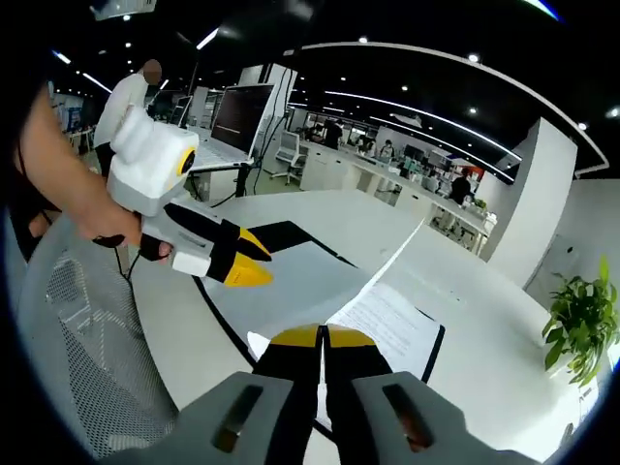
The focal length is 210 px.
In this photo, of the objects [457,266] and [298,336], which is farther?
[457,266]

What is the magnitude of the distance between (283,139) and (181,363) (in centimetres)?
349.8

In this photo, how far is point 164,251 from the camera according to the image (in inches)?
5.25

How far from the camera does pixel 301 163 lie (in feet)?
10.593

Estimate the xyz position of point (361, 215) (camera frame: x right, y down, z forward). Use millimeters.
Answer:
(174, -85, 803)

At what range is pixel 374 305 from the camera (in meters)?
0.349

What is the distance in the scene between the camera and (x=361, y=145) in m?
5.065

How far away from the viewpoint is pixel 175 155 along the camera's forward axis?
11.4 centimetres

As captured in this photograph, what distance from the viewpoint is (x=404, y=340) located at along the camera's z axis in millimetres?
292

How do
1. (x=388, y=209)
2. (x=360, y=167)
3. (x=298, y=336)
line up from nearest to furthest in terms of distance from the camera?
(x=298, y=336), (x=388, y=209), (x=360, y=167)

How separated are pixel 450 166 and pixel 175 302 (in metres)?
5.496

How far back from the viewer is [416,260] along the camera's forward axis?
590mm

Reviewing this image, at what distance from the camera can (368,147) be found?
16.603 ft

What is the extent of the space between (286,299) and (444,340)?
320 millimetres

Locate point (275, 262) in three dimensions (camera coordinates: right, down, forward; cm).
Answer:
(-8.6, 5.1, 40.4)

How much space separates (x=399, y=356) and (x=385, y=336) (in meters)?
0.042

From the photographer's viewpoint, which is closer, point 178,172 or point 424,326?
point 178,172
